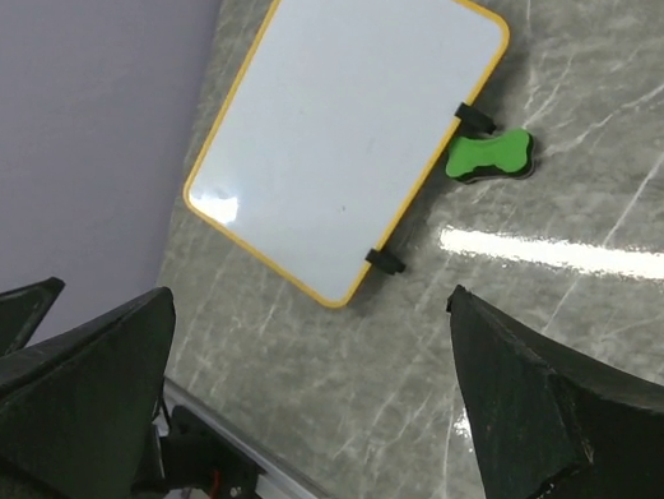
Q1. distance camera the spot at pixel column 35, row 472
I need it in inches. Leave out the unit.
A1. 3.2

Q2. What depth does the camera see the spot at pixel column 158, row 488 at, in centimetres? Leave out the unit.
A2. 55.6

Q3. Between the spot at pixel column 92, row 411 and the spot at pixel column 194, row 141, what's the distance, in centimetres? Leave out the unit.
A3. 80.2

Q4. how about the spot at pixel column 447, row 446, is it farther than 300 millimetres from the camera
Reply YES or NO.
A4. YES.

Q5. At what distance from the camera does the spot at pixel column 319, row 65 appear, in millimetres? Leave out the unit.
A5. 463

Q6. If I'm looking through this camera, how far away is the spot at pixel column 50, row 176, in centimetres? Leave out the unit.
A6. 74.2

